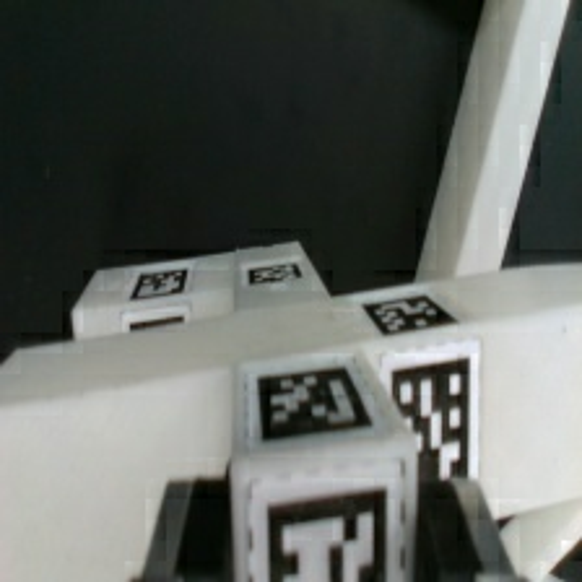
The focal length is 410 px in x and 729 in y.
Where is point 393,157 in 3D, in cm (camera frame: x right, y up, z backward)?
(4.8, 3.5, -19.8)

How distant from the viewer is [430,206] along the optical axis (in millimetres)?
205

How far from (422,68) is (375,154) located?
0.031m

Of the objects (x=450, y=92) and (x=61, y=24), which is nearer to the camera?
(x=61, y=24)

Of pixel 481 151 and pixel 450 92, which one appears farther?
pixel 450 92

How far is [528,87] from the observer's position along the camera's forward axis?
17.3 cm

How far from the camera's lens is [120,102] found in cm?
17.3

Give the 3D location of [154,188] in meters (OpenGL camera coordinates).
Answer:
(-0.062, 0.024, -0.180)

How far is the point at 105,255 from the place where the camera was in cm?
18.1

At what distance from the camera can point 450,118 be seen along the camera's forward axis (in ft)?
0.659

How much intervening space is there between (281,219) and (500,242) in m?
0.096

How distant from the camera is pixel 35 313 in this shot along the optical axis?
0.585ft

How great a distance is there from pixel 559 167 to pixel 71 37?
0.761 ft

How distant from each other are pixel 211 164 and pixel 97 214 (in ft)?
0.164

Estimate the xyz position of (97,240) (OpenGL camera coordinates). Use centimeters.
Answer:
(-8.6, 1.1, -17.9)

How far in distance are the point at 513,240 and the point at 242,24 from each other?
0.149 meters

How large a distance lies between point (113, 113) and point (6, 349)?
2.95 inches

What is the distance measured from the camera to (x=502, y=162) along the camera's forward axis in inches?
6.88

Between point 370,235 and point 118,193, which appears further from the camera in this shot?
point 370,235

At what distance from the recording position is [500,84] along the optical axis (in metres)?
0.173

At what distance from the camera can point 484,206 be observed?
0.577ft
